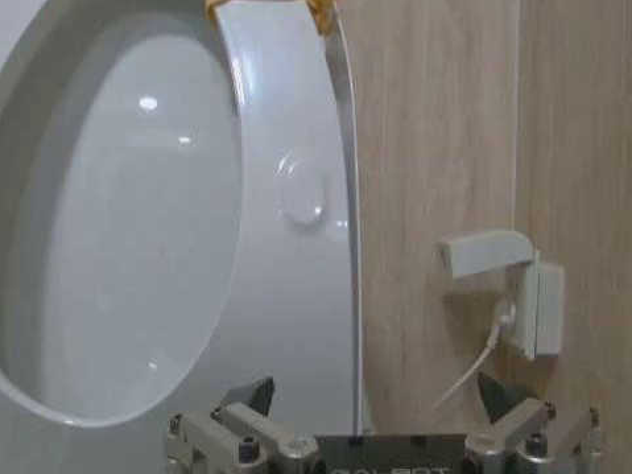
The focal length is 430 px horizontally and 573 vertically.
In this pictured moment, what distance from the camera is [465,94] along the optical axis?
62.6 centimetres

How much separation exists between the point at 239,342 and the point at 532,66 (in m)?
0.56

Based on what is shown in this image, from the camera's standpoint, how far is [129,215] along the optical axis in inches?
15.11

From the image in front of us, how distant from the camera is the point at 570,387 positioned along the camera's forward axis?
546 mm

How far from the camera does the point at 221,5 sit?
36.5 centimetres

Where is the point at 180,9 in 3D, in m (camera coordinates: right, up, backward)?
(-0.124, 0.158, -0.420)

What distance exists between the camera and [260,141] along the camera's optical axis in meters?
0.33

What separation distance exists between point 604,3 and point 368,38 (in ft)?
1.02

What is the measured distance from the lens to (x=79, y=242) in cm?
37.7

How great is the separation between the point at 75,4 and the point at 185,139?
0.12 metres

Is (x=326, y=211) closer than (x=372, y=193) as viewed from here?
Yes

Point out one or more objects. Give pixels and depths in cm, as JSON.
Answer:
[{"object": "wall socket", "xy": [525, 304], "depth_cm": 51.7}]

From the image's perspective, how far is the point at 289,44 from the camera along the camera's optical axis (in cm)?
35.1

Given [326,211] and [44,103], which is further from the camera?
[44,103]

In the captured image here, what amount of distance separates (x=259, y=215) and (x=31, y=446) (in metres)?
0.19

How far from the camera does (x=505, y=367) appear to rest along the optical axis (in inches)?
23.00

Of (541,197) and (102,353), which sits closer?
(102,353)

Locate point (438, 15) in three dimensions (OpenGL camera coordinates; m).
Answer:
(0.188, 0.252, -0.640)
